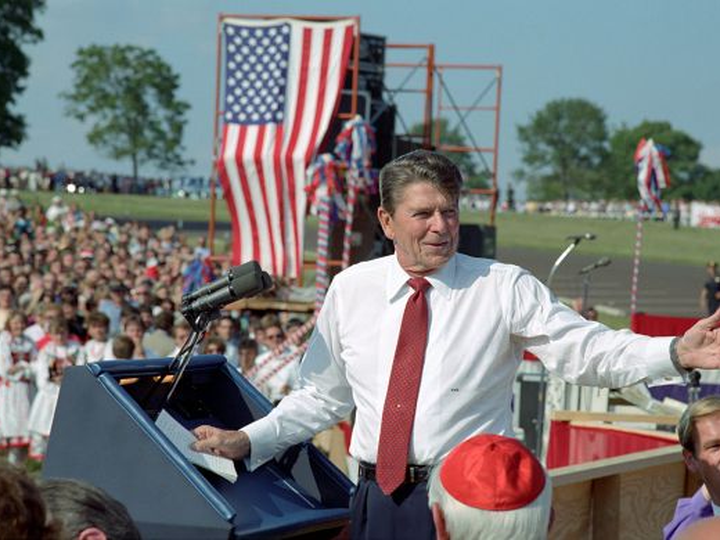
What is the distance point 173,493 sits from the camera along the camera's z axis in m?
3.03

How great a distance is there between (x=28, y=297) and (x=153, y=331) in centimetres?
427

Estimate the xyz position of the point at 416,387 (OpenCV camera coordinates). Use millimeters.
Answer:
(144, 300, 3508)

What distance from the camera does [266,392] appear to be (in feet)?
34.8

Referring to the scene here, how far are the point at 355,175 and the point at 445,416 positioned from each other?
36.2 ft

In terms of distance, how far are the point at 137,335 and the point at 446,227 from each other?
23.4ft

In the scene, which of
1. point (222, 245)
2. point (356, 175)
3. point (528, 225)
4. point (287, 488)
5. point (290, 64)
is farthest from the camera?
point (528, 225)

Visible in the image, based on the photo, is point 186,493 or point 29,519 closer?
point 29,519

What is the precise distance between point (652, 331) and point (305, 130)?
574cm

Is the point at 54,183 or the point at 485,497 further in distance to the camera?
the point at 54,183

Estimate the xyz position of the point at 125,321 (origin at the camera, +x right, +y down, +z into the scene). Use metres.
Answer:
(-1.80, 0.40, 10.52)

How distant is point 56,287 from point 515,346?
1291 cm

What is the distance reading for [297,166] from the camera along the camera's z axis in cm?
1707

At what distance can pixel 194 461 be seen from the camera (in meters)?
3.28

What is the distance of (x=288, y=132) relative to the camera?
56.8 ft

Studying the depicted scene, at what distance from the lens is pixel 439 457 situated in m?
3.48

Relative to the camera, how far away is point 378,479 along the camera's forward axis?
3492mm

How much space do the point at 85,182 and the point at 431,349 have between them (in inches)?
3078

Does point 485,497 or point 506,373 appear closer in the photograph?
point 485,497

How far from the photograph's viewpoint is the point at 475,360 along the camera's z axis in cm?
351

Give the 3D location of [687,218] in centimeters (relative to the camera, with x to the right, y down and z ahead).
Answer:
(1693, -268, 7055)

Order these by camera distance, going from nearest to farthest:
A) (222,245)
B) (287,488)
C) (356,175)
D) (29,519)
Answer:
(29,519) → (287,488) → (356,175) → (222,245)

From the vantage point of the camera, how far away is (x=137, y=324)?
10381 mm
